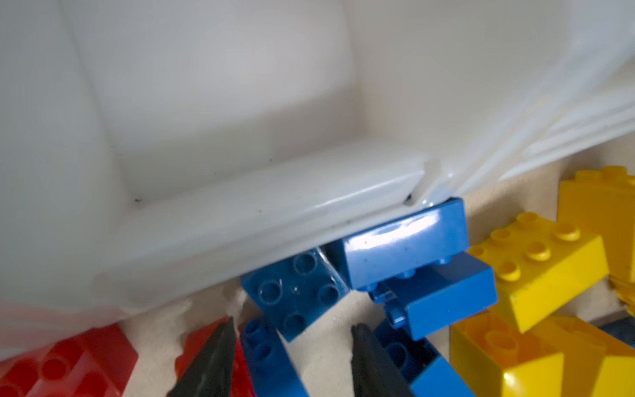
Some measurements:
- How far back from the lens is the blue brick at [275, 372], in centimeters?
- 10.3 centimeters.
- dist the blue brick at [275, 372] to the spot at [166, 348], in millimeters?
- 54 millimeters.
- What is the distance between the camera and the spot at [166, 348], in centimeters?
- 12.2 centimeters.
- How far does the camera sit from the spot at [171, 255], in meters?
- 0.071 meters.
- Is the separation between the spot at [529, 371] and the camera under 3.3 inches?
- No.
